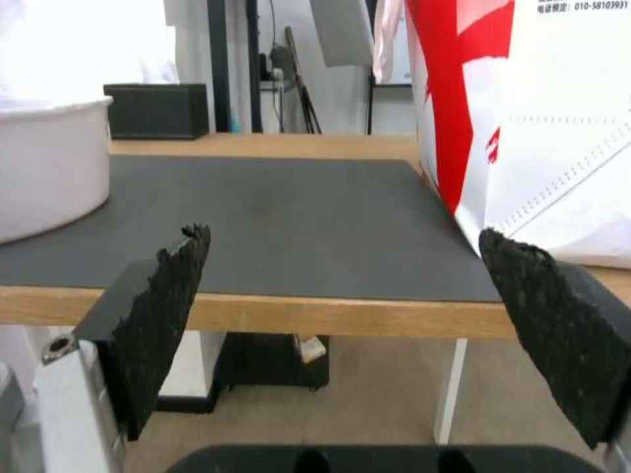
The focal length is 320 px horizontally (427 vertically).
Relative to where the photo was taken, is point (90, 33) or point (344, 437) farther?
point (344, 437)

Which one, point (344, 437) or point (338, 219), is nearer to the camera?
point (338, 219)

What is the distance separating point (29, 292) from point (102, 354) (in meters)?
0.293

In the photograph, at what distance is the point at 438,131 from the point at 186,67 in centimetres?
83.8

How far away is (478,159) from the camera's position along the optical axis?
0.282 m

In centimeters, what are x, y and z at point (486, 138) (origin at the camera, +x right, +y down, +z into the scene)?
(14.7, -6.3, 27.6)

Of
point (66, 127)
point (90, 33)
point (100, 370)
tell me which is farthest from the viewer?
point (90, 33)

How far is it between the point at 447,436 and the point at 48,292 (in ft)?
3.640

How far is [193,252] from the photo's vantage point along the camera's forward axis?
4.45 inches

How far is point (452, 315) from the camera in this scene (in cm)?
26.3

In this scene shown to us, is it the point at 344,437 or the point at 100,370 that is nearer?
the point at 100,370

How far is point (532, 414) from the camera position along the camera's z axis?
114.3cm

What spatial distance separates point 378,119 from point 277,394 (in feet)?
7.294

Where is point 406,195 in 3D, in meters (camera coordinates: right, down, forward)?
(0.130, -0.043, 0.463)

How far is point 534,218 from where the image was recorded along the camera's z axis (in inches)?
11.06

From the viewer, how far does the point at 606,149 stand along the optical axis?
0.255m

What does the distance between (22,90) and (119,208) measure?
747 millimetres

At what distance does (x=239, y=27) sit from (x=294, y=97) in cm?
143.7

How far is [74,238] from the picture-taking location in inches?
13.78

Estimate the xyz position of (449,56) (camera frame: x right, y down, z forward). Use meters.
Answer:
(0.121, -0.122, 0.289)

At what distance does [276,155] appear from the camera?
657 mm

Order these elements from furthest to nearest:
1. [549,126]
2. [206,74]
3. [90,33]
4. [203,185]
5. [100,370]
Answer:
[206,74], [90,33], [203,185], [549,126], [100,370]

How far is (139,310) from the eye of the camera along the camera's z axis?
8.2cm
